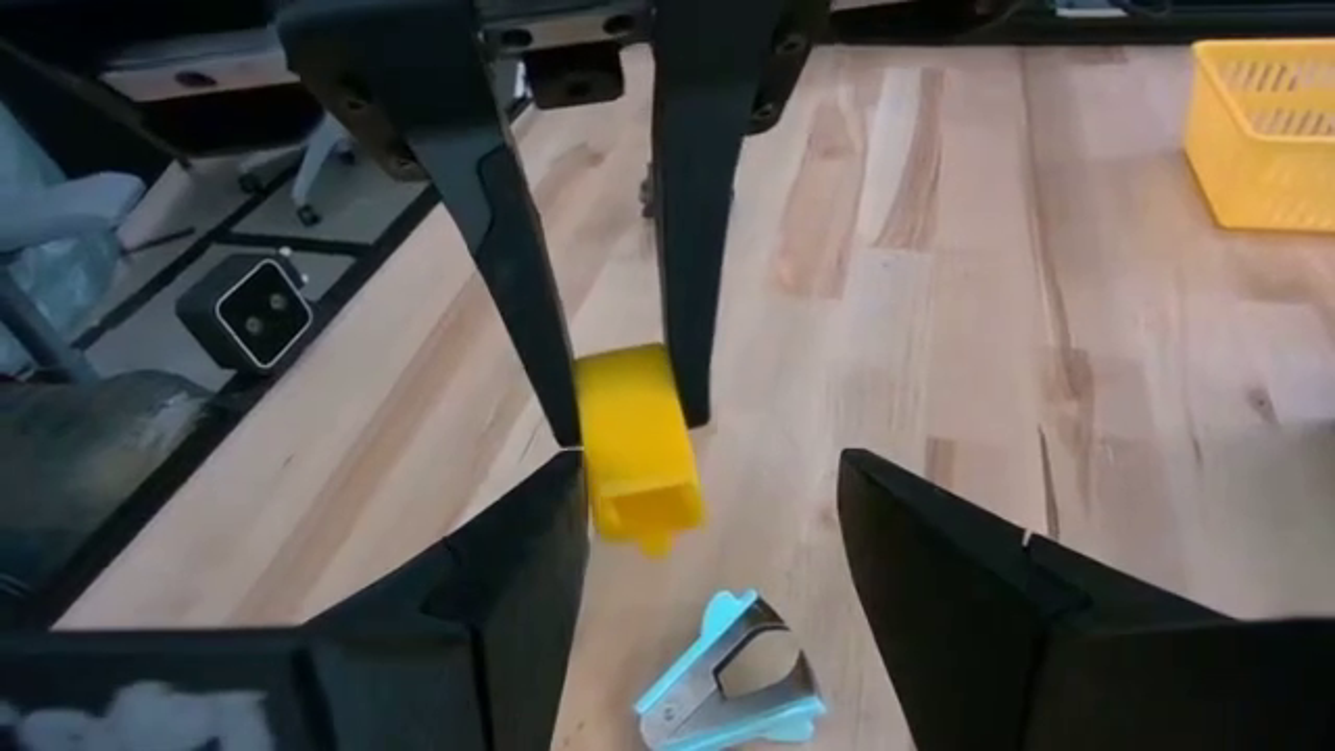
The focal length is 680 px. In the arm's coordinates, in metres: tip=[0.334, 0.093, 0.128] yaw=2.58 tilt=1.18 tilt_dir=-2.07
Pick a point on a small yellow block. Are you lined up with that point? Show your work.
Small yellow block: pixel (641, 478)
Going straight down, the gripper lands: below the image
Error right in the image ≈ -0.014 m
Error up in the image ≈ 0.002 m
Image right, in the arm's axes = (cos(yaw), sin(yaw)) = (cos(2.58), sin(2.58)) = (-0.846, 0.533)
Image up, in the arm's axes = (-sin(yaw), cos(yaw)) = (-0.533, -0.846)
Move = error right × image right + error up × image up = -0.014 × (-0.846, 0.533) + 0.002 × (-0.533, -0.846) = (0.011, -0.009) m
New position = tip + move = (0.334, 0.093) + (0.011, -0.009) = (0.345, 0.084) m
Length of the move = √(0.011² + (-0.009)²) = 0.014 m
Lined up (within 0.02 m)? 0.014 < 0.02, so yes
